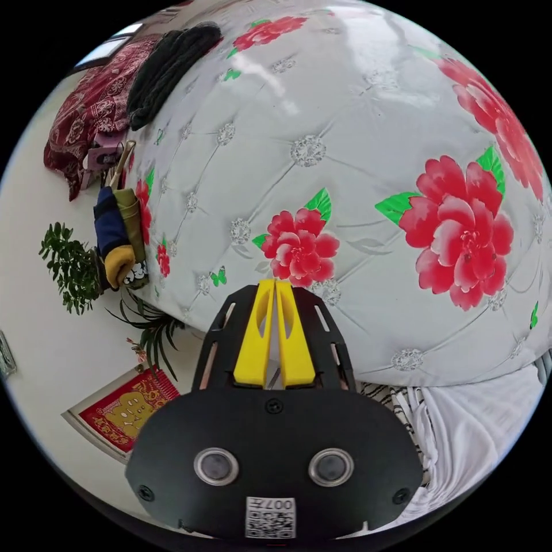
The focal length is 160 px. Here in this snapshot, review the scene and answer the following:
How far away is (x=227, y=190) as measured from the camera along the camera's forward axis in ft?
0.629

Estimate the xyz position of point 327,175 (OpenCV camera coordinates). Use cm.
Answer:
(4.7, -10.0, 13.1)

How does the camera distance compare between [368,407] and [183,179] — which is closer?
[368,407]

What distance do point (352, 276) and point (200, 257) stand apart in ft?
0.770

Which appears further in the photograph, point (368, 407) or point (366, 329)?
point (366, 329)

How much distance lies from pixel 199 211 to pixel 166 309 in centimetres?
34.6

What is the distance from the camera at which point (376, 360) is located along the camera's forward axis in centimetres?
15.2

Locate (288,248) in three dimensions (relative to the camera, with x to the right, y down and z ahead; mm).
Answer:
(12, -35, 175)

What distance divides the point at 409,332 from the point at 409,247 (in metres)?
0.084

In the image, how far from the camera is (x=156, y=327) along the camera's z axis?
983 millimetres

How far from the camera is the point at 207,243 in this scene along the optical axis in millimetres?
239

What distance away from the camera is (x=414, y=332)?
0.124 m

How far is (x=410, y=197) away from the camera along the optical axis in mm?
101

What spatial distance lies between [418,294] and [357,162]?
0.134 m

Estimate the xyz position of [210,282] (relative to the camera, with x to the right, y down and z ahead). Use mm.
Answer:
(-112, 3, 258)

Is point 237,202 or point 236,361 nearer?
point 236,361

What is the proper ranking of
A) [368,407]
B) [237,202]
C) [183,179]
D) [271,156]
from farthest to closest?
[183,179] → [237,202] → [271,156] → [368,407]

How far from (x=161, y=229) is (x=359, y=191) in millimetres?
403

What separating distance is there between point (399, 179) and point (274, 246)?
14.6cm

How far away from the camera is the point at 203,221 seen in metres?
0.232

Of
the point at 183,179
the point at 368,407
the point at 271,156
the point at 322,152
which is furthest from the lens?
the point at 183,179

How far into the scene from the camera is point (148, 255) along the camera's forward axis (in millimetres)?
407

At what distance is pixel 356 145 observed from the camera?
10.7 cm
